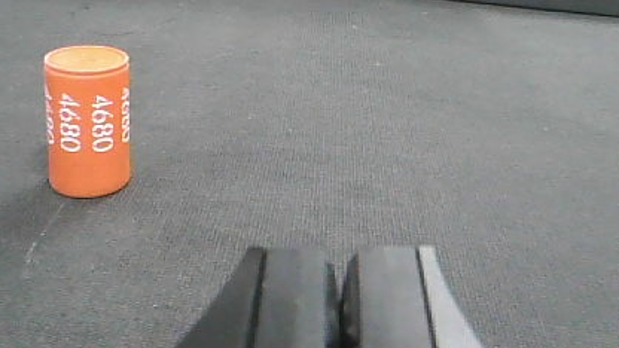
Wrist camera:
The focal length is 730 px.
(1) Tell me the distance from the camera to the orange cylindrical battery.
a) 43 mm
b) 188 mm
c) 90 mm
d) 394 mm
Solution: d
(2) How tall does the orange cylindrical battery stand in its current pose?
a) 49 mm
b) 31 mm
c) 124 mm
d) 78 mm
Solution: d
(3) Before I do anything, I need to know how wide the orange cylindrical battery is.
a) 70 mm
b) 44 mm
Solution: b
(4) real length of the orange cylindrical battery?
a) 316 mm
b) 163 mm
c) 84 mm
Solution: c
